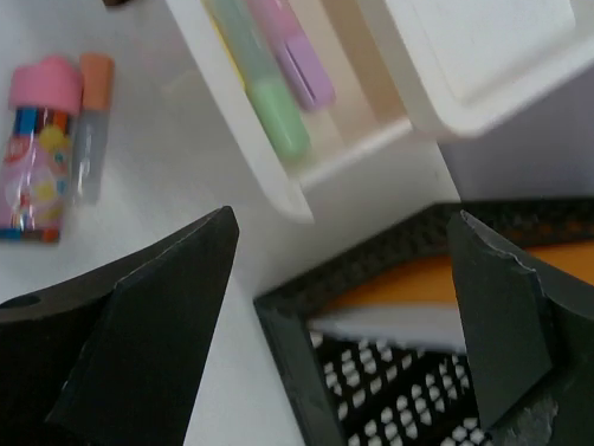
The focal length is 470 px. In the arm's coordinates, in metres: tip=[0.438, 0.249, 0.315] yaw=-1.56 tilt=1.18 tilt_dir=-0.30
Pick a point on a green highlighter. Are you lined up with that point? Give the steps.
Green highlighter: at (285, 141)
Where the gripper would land, going straight down: (142, 241)
Offset right in the image ≈ 0.040 m
Offset up in the image ≈ 0.057 m
Image right, in the arm's axes = (cos(yaw), sin(yaw)) = (cos(-1.56), sin(-1.56)) = (0.011, -1.000)
Image up, in the arm's axes = (-sin(yaw), cos(yaw)) = (1.000, 0.011)
Move = offset right * image right + offset up * image up = 0.040 * (0.011, -1.000) + 0.057 * (1.000, 0.011) = (0.057, -0.039) m
New position = tip + move = (0.438, 0.249) + (0.057, -0.039) = (0.495, 0.210) m
Distance to move = sqrt(0.057^2 + (-0.039)^2) = 0.069 m
Lined up (within 0.02 m)? 0.069 >= 0.02, so no
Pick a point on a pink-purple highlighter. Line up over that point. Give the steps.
Pink-purple highlighter: at (309, 82)
Where the gripper would land, going straight down: (142, 241)
Offset right in the image ≈ 0.049 m
Offset up in the image ≈ 0.093 m
Image right, in the arm's axes = (cos(yaw), sin(yaw)) = (cos(-1.56), sin(-1.56)) = (0.011, -1.000)
Image up, in the arm's axes = (-sin(yaw), cos(yaw)) = (1.000, 0.011)
Move = offset right * image right + offset up * image up = 0.049 * (0.011, -1.000) + 0.093 * (1.000, 0.011) = (0.094, -0.048) m
New position = tip + move = (0.438, 0.249) + (0.094, -0.048) = (0.532, 0.201) m
Distance to move = sqrt(0.094^2 + (-0.048)^2) = 0.106 m
Already lined up (within 0.02 m)? 0.106 >= 0.02, so no
